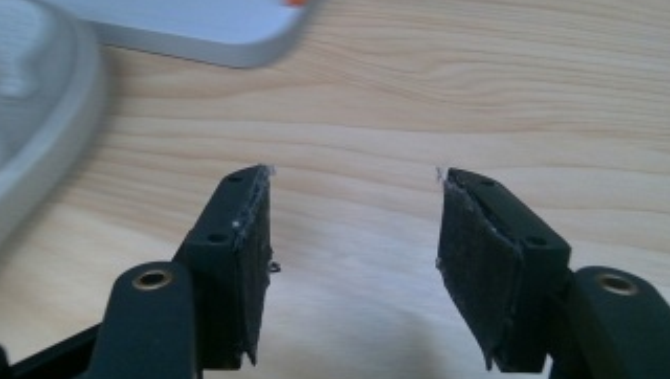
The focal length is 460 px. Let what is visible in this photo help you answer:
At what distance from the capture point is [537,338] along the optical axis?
0.075m

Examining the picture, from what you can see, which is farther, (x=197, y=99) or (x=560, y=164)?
(x=197, y=99)

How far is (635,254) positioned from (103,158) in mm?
181

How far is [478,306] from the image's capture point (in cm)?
8.6

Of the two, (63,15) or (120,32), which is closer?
(63,15)

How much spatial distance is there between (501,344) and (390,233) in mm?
69

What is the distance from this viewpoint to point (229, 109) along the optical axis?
17.9cm

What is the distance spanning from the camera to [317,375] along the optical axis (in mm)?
120

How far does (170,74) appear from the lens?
19.3 centimetres

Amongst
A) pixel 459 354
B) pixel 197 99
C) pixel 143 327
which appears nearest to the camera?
pixel 143 327

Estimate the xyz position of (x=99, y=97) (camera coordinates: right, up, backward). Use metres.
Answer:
(-0.091, 0.035, -0.171)

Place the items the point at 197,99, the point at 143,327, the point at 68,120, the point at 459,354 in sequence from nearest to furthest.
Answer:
the point at 143,327 < the point at 459,354 < the point at 68,120 < the point at 197,99

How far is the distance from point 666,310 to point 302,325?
88 mm

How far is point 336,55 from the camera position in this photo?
195 millimetres

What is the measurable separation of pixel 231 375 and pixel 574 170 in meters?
0.126

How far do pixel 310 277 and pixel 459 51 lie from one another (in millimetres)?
117

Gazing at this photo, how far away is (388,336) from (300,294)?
2.8cm

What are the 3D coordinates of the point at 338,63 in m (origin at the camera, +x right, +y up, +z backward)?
(0.001, 0.053, -0.191)

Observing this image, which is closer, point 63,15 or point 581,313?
point 581,313

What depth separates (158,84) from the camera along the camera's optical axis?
18.9 cm

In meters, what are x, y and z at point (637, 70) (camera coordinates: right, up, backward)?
(0.118, 0.047, -0.181)

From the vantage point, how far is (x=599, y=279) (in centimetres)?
6.9

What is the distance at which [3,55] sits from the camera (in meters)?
0.145
